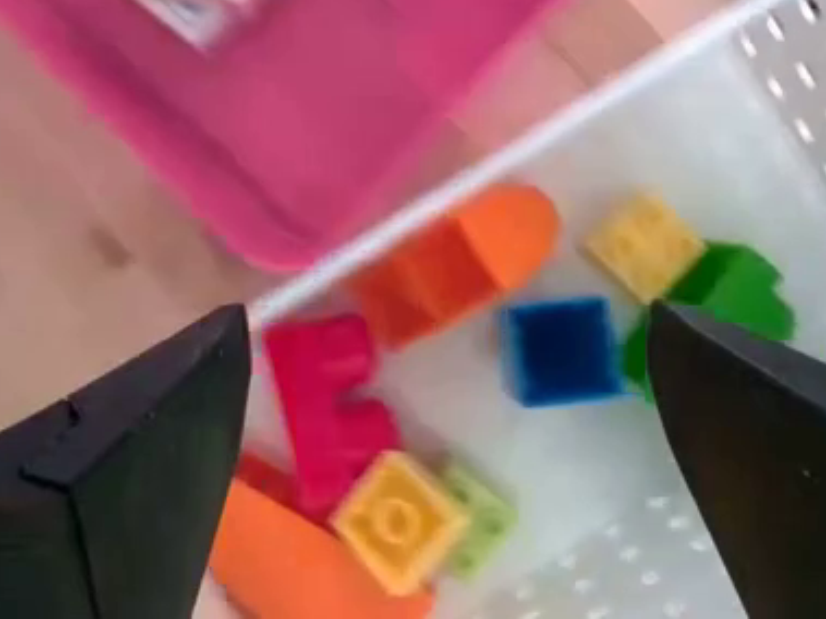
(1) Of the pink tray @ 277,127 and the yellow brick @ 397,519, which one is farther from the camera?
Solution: The pink tray.
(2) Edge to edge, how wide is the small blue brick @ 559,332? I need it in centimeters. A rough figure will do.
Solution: 4 centimeters.
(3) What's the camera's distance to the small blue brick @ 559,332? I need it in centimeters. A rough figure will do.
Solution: 25 centimeters.
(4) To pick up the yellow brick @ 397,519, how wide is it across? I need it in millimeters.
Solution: 40 millimeters.
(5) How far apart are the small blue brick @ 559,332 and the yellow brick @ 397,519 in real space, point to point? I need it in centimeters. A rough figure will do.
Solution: 9 centimeters.
